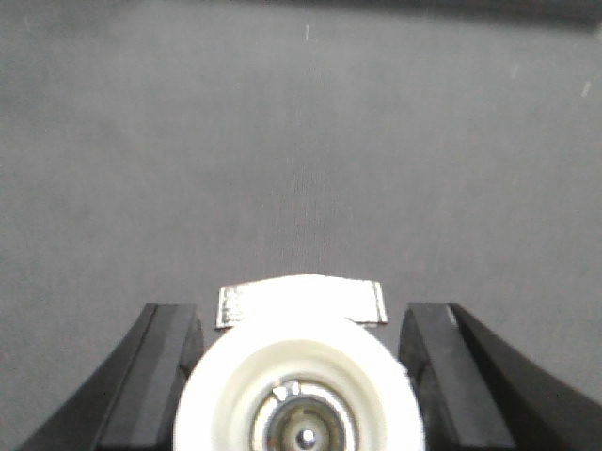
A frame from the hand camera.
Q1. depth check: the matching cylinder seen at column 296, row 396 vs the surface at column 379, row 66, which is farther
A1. The surface at column 379, row 66

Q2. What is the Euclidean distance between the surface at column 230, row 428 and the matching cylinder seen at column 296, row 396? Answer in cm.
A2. 1.5 centimetres

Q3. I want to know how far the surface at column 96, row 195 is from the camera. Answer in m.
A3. 0.451 metres

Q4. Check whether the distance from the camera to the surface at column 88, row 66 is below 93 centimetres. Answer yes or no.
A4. Yes

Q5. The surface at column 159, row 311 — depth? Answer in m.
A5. 0.103 metres

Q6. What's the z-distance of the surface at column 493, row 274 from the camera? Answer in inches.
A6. 16.6 inches

